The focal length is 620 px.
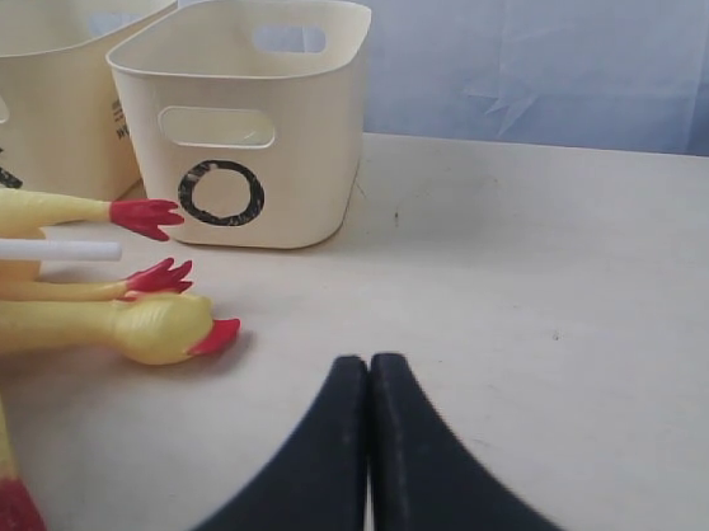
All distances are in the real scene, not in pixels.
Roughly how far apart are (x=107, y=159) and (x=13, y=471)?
29.8 cm

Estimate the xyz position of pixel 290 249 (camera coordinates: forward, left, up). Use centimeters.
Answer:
(49.6, 5.1, 1.3)

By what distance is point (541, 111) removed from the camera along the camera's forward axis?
2.460ft

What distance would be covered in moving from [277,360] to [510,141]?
505 millimetres

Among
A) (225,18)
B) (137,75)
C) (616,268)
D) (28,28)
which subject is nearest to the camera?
(137,75)

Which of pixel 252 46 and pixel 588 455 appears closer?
pixel 588 455

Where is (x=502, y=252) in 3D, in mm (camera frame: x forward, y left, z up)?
(490, -117, 11)

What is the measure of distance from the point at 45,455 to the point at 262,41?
0.47m

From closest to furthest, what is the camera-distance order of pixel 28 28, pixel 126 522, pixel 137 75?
1. pixel 126 522
2. pixel 137 75
3. pixel 28 28

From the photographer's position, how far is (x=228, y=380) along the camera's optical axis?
0.38 metres

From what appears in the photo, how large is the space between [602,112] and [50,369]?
0.64m

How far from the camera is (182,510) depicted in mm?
312

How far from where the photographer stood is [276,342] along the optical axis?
16.01 inches

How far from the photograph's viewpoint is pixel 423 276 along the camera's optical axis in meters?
0.46

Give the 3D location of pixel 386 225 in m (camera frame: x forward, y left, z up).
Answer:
(0.526, -0.027, 0.034)

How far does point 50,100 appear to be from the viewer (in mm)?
473

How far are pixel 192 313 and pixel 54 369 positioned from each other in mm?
93

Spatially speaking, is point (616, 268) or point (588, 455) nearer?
point (588, 455)

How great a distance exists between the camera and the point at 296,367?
388 millimetres

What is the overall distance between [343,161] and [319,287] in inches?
3.99

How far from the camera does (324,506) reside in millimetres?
71

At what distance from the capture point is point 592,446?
0.34 metres

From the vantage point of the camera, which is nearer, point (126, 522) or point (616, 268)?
point (126, 522)
